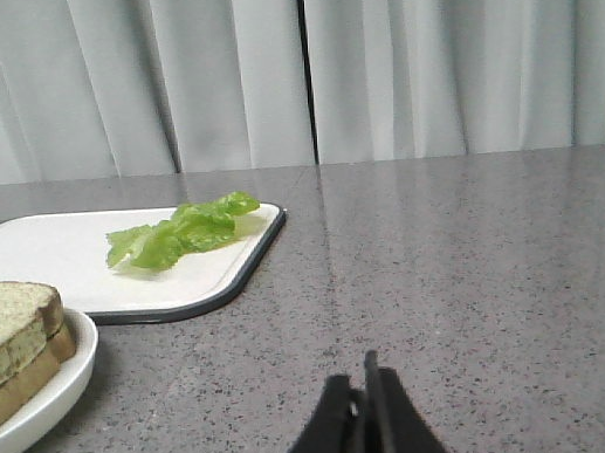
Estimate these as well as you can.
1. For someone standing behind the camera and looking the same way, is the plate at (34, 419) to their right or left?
left
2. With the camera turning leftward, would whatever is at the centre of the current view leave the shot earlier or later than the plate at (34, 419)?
earlier
